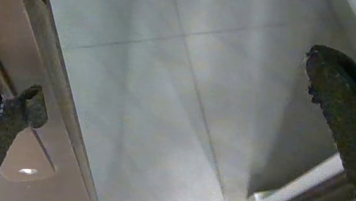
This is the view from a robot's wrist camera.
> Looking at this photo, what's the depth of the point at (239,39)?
It's roughly 1.41 m from the lens.
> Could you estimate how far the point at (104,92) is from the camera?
Estimated at 1.28 m.
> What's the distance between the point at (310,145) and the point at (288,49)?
approx 0.34 m
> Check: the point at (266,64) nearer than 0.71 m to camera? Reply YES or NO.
NO
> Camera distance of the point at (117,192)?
Looks like 1.18 m.
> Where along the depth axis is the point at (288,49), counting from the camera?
About 1.42 m from the camera.
